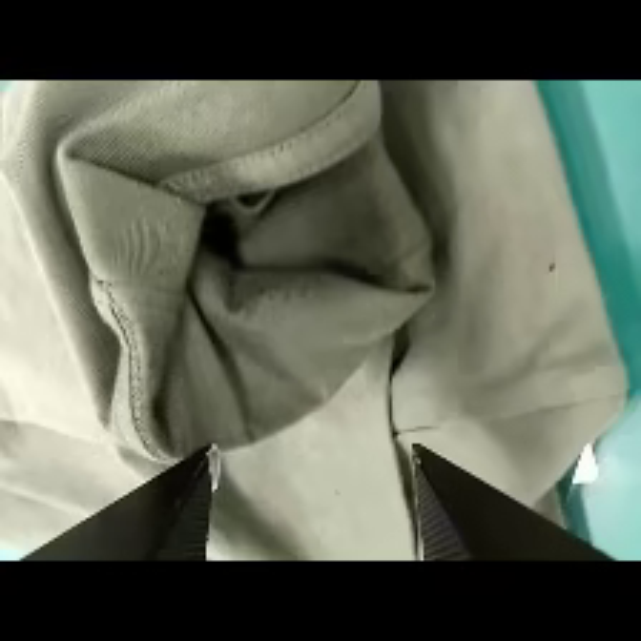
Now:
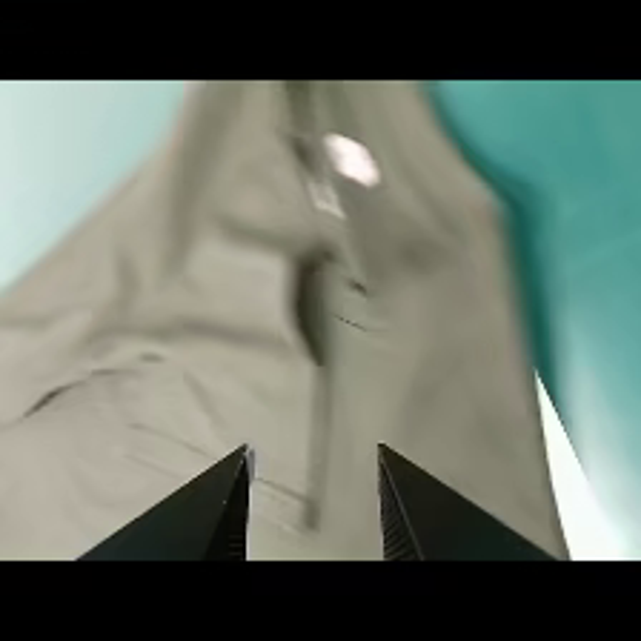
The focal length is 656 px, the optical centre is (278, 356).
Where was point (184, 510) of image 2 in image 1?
on the gripper
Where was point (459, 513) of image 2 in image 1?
on the gripper
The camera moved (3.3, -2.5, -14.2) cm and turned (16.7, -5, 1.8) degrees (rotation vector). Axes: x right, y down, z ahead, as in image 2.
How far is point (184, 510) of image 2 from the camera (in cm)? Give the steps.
Match in image 1: it moves with the camera, so can't triangulate
Depth by eye ≈ 14.9 cm
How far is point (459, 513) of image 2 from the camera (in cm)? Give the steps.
Match in image 1: it moves with the camera, so can't triangulate
Depth by eye ≈ 14.5 cm
